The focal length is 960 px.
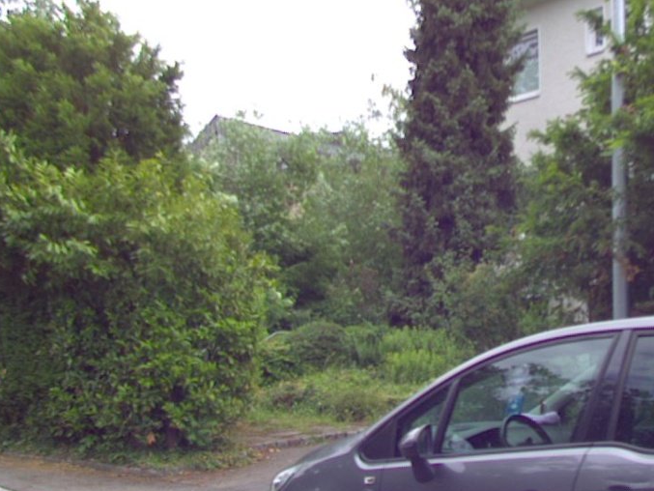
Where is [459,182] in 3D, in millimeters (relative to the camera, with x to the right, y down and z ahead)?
(2419, -1119, 17563)

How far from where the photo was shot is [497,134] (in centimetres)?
1861

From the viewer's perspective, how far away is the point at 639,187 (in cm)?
754

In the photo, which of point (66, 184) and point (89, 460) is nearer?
point (66, 184)

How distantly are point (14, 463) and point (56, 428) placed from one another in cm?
84

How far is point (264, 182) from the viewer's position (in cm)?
2381

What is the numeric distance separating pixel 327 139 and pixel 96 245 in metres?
15.0

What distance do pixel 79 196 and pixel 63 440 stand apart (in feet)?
10.9

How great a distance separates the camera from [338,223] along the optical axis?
25.9 metres

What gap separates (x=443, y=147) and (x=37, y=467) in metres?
9.27

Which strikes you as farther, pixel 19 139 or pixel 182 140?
pixel 182 140

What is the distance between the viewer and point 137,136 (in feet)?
43.0

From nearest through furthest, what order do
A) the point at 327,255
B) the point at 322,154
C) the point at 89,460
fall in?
the point at 89,460 → the point at 327,255 → the point at 322,154

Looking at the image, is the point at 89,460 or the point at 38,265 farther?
the point at 89,460

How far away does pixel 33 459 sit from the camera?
42.4 ft

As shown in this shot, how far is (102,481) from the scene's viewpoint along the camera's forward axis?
11091mm

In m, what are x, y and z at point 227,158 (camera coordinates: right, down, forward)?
(-2.31, -1.97, 23.34)

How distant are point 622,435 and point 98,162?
981cm

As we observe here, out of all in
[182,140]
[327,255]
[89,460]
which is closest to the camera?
[89,460]

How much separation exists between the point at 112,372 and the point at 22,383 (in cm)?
217

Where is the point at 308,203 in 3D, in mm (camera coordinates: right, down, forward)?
(-438, -1026, 25181)

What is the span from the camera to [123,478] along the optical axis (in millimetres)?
11305

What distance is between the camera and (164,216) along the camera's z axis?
11.2 meters
